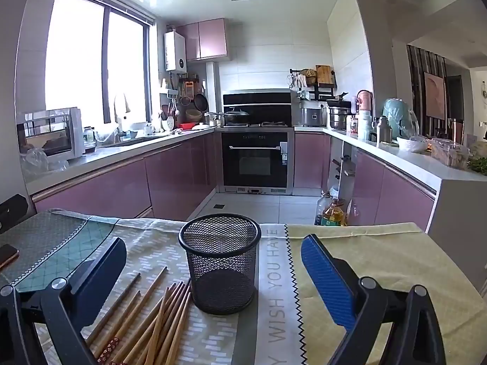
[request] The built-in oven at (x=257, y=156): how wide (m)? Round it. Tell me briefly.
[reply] Roughly 0.83 m.
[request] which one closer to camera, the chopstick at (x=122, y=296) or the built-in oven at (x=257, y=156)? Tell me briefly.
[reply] Looks like the chopstick.
